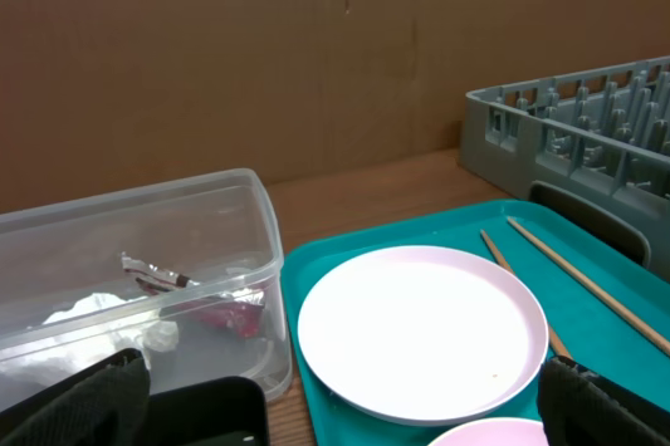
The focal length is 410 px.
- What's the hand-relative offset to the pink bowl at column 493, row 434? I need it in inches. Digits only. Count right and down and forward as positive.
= (2.9, 4.3, 2.6)
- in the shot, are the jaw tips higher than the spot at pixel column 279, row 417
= yes
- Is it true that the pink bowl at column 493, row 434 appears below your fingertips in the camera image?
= yes
